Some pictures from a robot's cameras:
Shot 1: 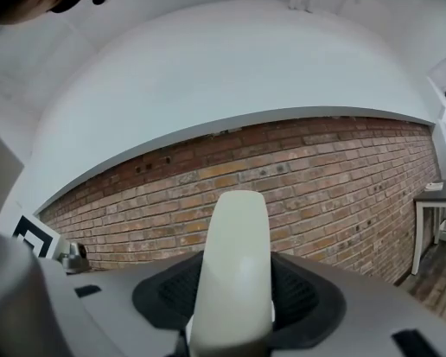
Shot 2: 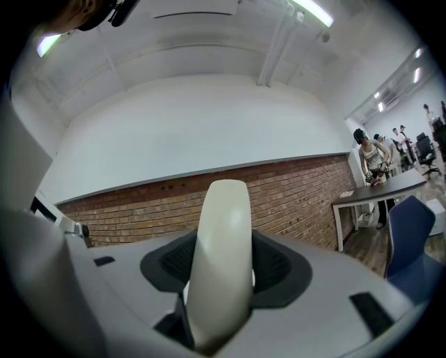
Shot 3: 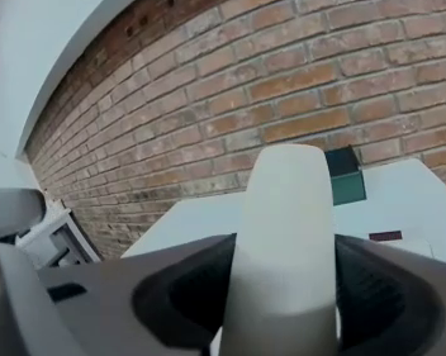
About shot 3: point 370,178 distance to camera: 379 mm.
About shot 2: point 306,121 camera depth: 1277 mm.
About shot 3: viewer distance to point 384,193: 312 mm.
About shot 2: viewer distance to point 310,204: 1030 mm.
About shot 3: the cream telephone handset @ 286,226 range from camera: 89 mm.
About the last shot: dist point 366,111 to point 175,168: 646 mm.
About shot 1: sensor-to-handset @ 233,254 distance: 79 mm.
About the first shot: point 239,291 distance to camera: 61 mm.
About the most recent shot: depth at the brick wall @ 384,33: 250 mm.
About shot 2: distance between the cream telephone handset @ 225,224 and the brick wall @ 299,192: 1272 mm.
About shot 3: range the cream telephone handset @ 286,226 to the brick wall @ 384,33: 499 mm.
